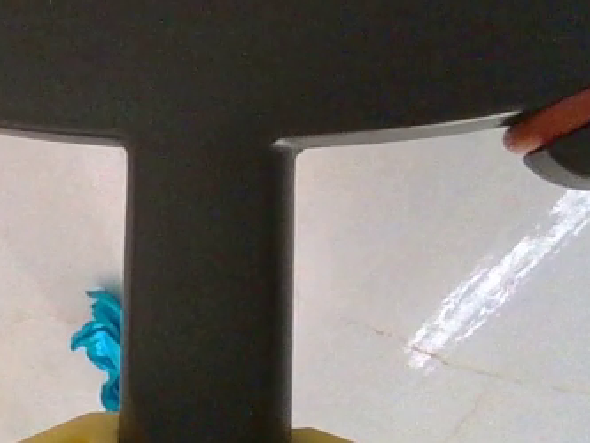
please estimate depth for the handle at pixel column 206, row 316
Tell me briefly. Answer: The camera is separated from the handle at pixel column 206, row 316 by 7.6 centimeters.
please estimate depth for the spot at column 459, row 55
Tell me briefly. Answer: The camera is separated from the spot at column 459, row 55 by 7.2 centimeters.
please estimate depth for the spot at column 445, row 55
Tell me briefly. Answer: The camera is separated from the spot at column 445, row 55 by 7.2 centimeters.
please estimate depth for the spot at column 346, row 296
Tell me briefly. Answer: The camera is separated from the spot at column 346, row 296 by 24.7 centimeters.
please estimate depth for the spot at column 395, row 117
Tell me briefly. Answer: The camera is separated from the spot at column 395, row 117 by 7.3 centimeters.
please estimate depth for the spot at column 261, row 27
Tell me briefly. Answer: The camera is separated from the spot at column 261, row 27 by 7.4 centimeters.
